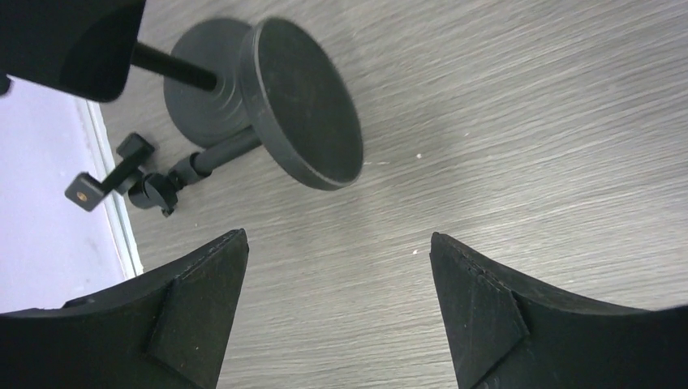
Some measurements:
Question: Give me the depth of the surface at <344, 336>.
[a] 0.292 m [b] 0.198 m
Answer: [a]

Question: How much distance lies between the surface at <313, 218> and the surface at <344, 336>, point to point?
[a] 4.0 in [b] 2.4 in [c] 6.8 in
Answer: [a]

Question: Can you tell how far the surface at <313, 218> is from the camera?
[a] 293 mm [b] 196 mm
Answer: [a]

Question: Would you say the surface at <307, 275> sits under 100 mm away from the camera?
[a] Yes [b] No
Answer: [b]

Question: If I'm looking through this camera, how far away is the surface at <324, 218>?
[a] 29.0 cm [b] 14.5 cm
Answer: [a]

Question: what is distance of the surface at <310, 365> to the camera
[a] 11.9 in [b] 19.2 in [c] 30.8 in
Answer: [a]

